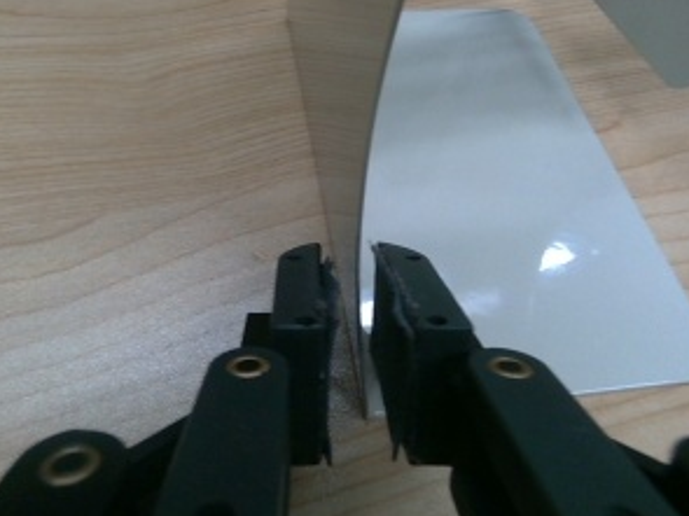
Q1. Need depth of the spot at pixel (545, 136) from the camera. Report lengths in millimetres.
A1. 157

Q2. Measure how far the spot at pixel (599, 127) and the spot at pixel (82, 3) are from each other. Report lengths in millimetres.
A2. 172

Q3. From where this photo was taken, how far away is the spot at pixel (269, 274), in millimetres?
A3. 119

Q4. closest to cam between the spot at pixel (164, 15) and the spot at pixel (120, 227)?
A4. spot at pixel (120, 227)

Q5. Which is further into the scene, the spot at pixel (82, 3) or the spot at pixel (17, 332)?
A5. spot at pixel (82, 3)

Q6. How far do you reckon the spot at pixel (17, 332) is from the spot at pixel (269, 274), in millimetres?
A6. 56

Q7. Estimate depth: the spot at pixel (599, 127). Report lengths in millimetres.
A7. 164

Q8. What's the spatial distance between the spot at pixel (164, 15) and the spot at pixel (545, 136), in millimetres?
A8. 128

